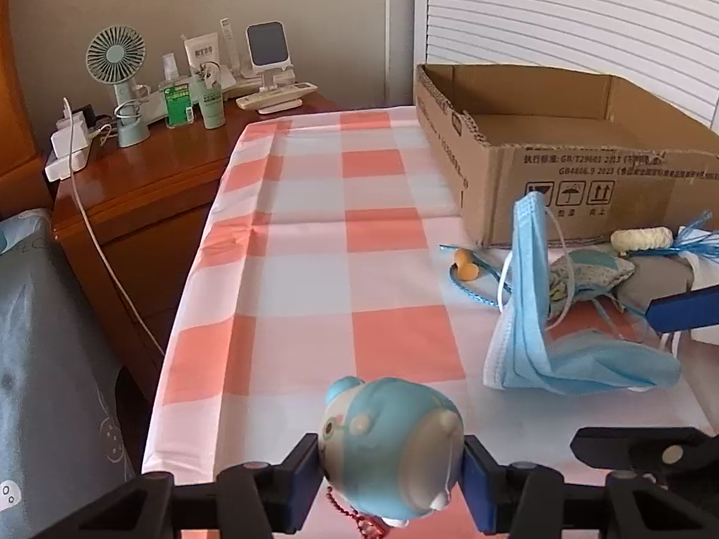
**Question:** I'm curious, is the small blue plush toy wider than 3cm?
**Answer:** Yep.

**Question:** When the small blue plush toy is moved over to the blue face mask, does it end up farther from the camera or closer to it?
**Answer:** farther

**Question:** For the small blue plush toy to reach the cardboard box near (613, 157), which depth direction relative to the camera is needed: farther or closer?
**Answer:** farther

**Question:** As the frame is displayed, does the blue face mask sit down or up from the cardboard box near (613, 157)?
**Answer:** down

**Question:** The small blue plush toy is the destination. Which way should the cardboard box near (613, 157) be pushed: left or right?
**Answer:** left

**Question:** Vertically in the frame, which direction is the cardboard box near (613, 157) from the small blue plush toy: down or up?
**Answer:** up

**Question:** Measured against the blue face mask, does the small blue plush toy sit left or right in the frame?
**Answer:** left

